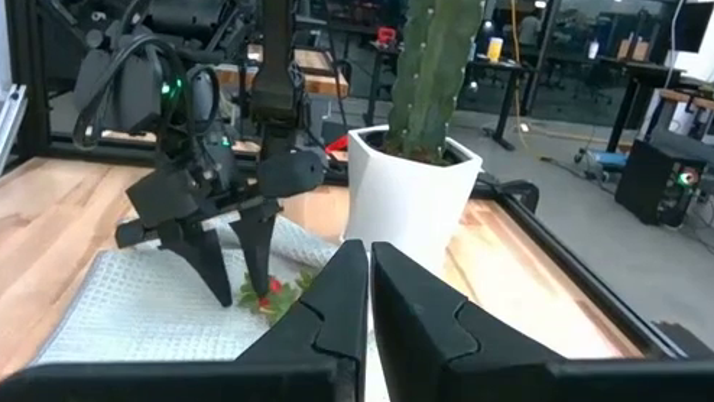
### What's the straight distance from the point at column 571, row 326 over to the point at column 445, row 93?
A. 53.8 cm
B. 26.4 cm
B. 26.4 cm

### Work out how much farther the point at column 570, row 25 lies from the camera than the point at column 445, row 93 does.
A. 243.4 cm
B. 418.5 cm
B. 418.5 cm

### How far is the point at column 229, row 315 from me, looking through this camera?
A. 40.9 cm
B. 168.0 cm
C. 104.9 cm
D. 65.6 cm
A. 40.9 cm

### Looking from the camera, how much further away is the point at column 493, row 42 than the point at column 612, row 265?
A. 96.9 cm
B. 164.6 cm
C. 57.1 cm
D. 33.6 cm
B. 164.6 cm

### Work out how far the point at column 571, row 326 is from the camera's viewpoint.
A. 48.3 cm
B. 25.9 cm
A. 48.3 cm

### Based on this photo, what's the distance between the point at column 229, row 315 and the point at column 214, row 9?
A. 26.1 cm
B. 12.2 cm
A. 26.1 cm

